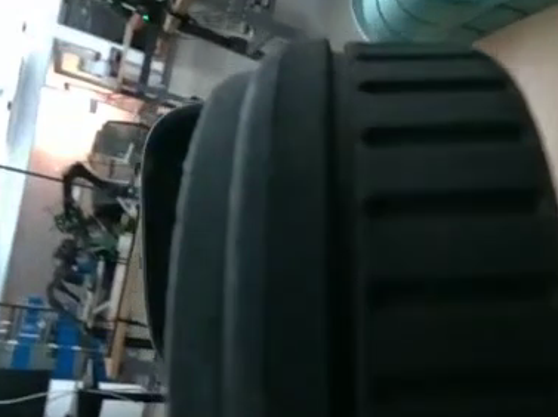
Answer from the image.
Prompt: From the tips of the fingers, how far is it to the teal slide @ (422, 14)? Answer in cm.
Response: I'd put it at 22.2 centimetres.

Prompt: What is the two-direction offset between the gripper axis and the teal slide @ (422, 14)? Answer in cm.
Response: The gripper should go 5.1 centimetres right and 9.1 centimetres up.

